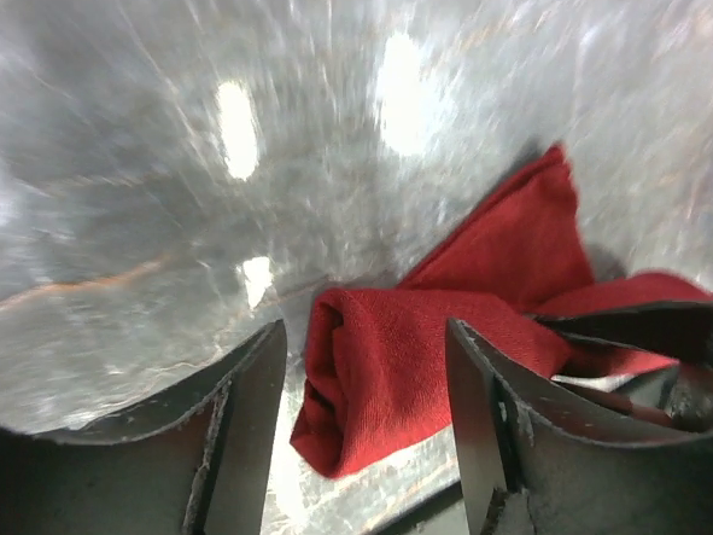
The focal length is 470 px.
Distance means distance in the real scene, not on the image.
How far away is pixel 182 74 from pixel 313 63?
0.131 feet

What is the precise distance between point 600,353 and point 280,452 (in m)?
0.15

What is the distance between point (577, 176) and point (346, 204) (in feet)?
0.45

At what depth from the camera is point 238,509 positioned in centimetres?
9.4

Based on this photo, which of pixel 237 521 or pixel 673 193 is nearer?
pixel 237 521

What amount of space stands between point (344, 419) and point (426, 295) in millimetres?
59

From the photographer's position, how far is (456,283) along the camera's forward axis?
0.22 m

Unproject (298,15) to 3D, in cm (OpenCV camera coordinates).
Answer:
(-1.7, -7.5, 14.1)

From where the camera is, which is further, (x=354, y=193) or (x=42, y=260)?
(x=354, y=193)

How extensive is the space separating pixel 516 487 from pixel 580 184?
207mm

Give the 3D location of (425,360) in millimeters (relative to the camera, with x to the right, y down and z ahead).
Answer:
(25, 34, 170)

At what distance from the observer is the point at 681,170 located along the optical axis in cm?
29.4

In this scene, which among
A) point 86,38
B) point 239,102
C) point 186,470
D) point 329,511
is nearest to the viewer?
point 186,470

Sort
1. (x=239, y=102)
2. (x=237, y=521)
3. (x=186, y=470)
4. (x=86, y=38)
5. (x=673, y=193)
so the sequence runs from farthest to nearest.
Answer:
(x=673, y=193)
(x=239, y=102)
(x=86, y=38)
(x=237, y=521)
(x=186, y=470)

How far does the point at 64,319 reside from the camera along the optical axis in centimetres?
13.9

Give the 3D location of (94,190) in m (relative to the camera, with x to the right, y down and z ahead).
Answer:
(-0.072, -0.021, 0.131)

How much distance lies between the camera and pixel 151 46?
0.12 meters

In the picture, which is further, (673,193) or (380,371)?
(673,193)

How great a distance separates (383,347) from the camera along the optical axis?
0.547 ft

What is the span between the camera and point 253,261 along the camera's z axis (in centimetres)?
16.4

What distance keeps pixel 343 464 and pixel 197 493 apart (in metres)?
0.09

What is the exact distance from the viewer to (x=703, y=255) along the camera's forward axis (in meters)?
0.36

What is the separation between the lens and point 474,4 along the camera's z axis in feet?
0.56
